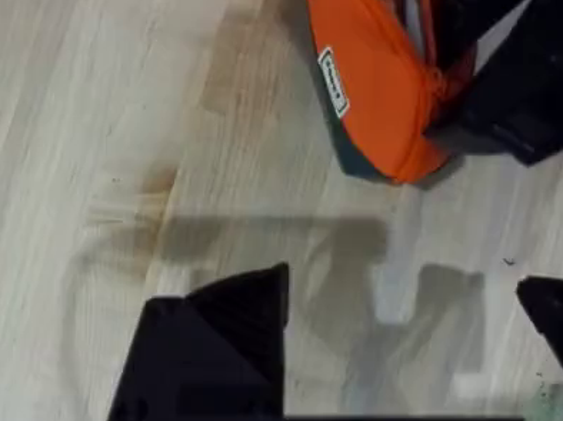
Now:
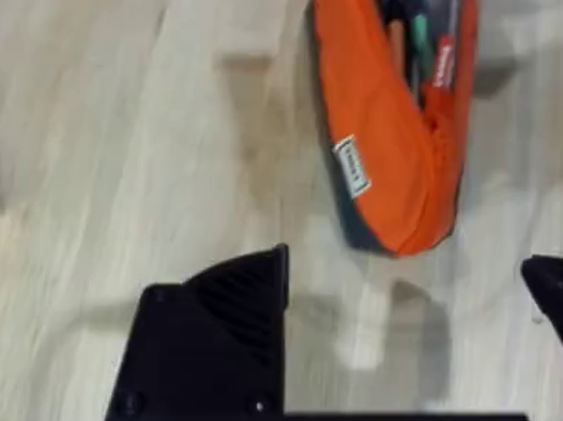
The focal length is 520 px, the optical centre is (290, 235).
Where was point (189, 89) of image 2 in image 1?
out of view
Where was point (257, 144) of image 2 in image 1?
[217, 32]
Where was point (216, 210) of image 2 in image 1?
[163, 104]
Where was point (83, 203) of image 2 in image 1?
[14, 82]
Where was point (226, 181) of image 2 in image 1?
[177, 72]
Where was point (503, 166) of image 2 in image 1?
hidden
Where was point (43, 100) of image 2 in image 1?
out of view
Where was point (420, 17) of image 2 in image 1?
out of view
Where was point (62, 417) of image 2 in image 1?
out of view
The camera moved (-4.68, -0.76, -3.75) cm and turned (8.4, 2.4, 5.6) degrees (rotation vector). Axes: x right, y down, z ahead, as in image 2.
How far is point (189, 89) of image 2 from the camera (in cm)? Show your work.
Same point in image 1: out of view, so can't triangulate
Estimated depth ≈ 38.6 cm
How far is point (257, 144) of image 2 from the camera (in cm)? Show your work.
Same point in image 1: (217, 32)
Lens distortion: small
Corrected for the turn = (217, 32) rotated by (-8.4, -2.4, -5.6) degrees = (183, 123)
Shift in x = 183 − 257 = -74 px
Pixels from centre = 183 − 290 = -107 px
Depth = (focal length × move right − pixels from centre × move ahead) ÷ shift = (520 × (-4.68) − (-107) × (-3.75)) ÷ (-74) = (-2433.6 − 401.25) ÷ (-74) = -2834.85 ÷ (-74) = 38.3 cm
